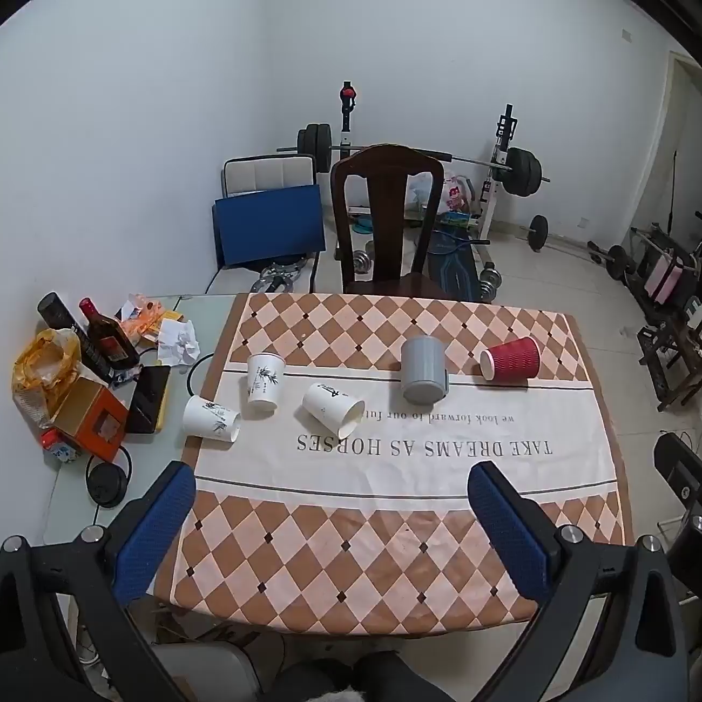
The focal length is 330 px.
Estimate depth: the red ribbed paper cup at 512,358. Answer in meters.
0.584 meters
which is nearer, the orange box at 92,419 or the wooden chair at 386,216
The orange box
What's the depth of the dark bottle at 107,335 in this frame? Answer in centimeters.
59.6 centimeters
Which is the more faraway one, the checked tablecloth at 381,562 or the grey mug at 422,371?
The grey mug
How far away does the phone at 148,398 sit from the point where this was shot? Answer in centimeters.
61.0 centimeters
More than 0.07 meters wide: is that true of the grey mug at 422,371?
Yep
